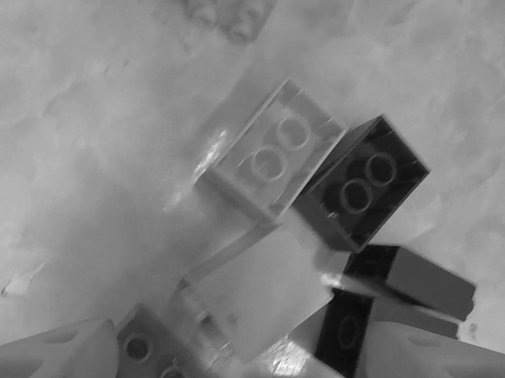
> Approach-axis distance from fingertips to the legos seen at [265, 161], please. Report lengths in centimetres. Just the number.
6.8
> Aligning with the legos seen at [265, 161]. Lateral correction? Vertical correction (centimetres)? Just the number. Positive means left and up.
[-0.9, 2.1]
